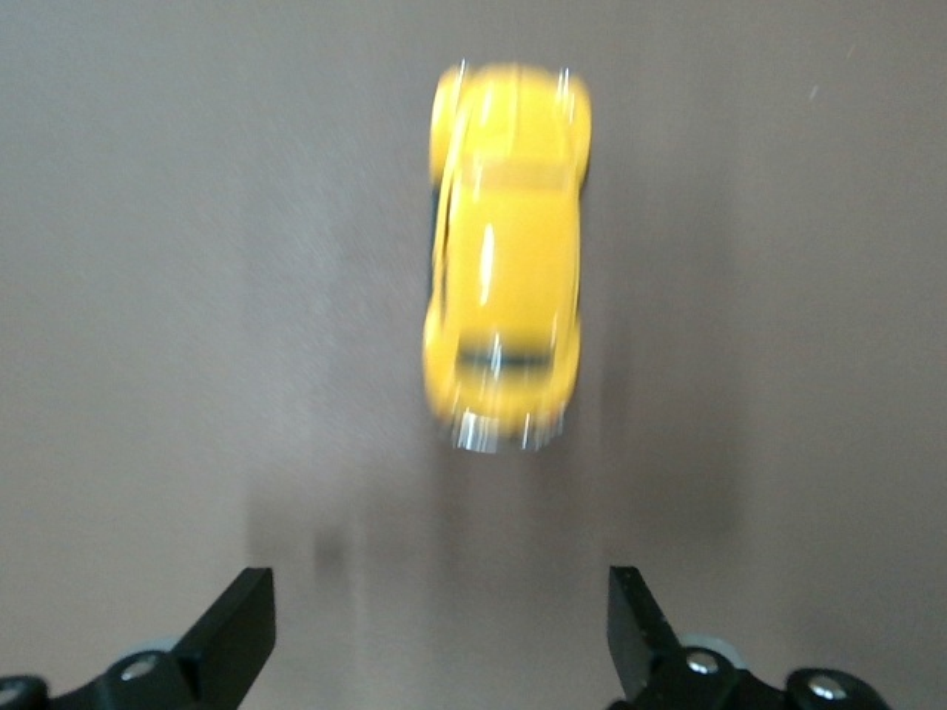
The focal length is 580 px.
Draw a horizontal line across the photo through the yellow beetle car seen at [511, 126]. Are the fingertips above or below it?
Below.
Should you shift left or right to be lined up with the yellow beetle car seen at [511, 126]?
Right.
